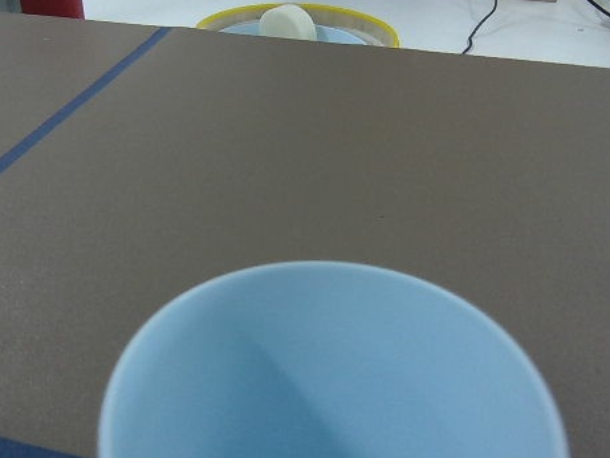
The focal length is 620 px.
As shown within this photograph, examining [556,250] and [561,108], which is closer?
[556,250]

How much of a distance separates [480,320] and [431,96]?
0.323 m

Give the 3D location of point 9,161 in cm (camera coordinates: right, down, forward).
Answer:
(-17.1, -3.9, 34.5)

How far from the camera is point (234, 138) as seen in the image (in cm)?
37.9

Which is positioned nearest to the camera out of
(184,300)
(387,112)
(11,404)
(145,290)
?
(184,300)

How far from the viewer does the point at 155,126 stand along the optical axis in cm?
38.7

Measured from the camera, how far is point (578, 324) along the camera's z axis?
0.264 m

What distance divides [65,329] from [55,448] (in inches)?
2.12

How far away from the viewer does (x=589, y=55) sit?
33.76 inches

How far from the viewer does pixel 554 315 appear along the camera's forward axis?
26.8cm

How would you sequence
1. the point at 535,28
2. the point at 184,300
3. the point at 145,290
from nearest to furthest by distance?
the point at 184,300 → the point at 145,290 → the point at 535,28

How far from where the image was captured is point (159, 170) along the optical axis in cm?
34.3

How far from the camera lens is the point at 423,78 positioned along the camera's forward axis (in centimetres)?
47.4

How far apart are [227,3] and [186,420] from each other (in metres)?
0.929

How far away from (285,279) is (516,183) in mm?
234

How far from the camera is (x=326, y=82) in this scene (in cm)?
45.8

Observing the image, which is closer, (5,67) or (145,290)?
(145,290)

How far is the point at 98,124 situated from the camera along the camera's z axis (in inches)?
15.25

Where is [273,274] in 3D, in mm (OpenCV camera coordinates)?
(-8, 12, 159)

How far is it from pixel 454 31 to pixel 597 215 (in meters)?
0.652

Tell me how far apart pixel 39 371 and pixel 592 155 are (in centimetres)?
33.3

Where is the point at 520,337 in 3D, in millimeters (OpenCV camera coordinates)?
(86, 43, 256)
